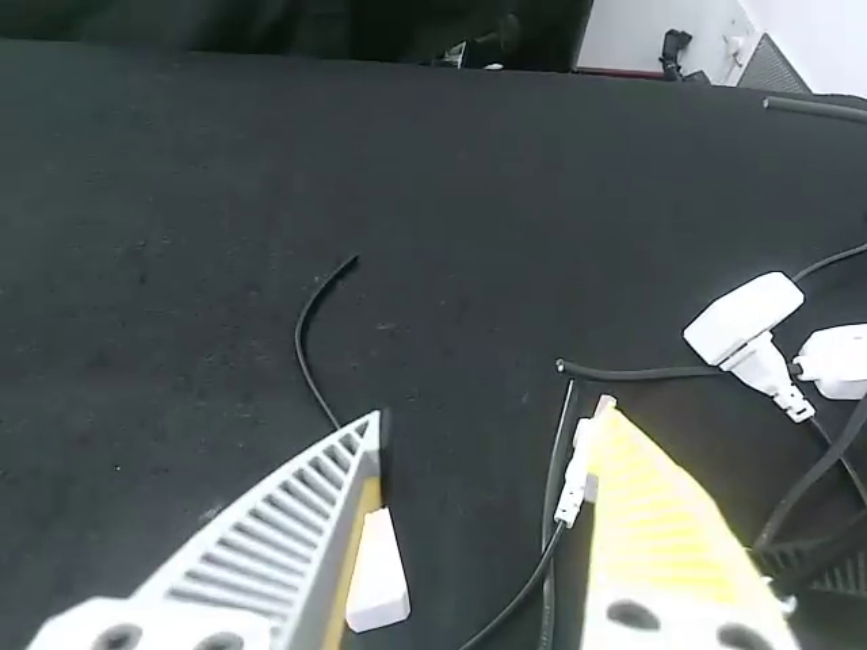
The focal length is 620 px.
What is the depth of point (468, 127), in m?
0.362
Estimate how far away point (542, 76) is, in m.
0.398
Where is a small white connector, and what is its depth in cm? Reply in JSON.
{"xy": [832, 358], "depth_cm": 26.6}
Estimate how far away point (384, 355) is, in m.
0.265
